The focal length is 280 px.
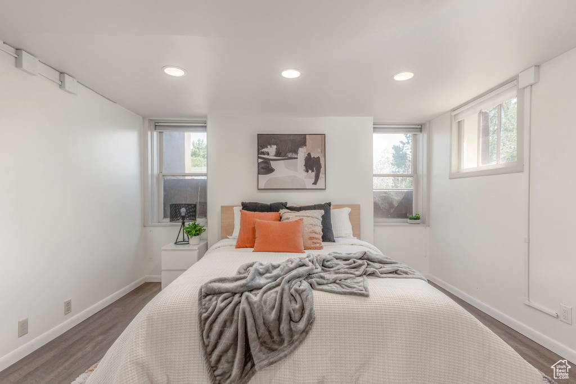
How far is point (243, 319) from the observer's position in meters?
1.46

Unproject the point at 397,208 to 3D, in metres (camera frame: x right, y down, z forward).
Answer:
(1.61, 0.24, 4.10)

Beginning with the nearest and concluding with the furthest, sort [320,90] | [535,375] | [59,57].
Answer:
1. [535,375]
2. [59,57]
3. [320,90]

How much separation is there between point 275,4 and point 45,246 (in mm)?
2467

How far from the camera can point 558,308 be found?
210cm

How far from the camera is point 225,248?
9.61 ft

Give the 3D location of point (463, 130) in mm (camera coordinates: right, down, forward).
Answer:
(2128, -745, 3402)

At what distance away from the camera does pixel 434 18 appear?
1622mm

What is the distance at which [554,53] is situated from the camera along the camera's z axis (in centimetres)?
206

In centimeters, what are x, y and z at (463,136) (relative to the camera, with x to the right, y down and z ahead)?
(212, -67, 339)

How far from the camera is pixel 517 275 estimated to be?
248 cm

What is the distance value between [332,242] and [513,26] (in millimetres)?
2258

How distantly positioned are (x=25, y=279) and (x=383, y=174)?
3992 mm

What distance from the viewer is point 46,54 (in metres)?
2.07

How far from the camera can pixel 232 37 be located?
6.00 ft

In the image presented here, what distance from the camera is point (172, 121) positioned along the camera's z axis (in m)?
3.87

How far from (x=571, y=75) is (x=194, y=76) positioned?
114 inches

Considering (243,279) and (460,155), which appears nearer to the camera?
(243,279)

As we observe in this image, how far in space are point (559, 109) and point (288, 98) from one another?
7.43ft

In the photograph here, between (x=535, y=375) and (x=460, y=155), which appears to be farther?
(x=460, y=155)

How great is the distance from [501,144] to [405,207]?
1542mm

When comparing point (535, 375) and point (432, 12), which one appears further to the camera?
point (432, 12)

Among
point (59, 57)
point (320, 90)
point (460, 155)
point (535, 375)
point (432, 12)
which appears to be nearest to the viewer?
point (535, 375)
